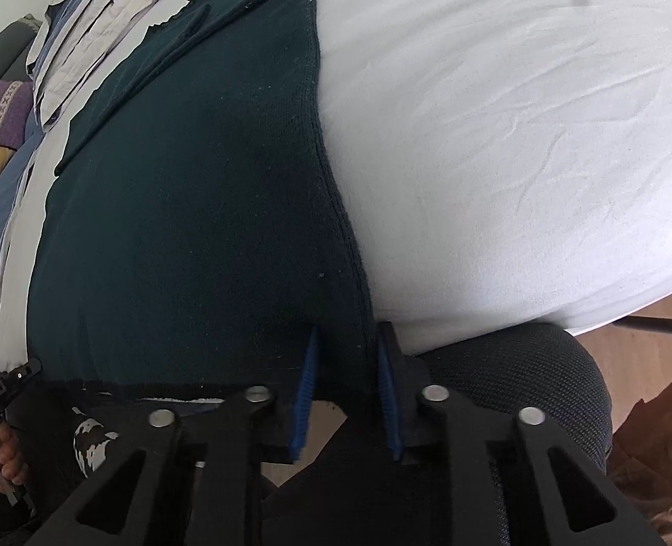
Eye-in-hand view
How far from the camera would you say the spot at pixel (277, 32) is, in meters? 0.202 m
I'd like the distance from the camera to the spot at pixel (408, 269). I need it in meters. 0.128 m
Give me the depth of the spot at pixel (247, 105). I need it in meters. 0.173 m
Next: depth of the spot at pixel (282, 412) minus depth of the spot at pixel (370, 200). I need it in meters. -0.062 m
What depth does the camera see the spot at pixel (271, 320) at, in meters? 0.145 m
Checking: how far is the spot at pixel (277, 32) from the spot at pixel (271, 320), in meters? 0.224 m
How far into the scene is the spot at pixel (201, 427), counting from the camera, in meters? 0.067 m
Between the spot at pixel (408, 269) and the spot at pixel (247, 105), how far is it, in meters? 0.140 m
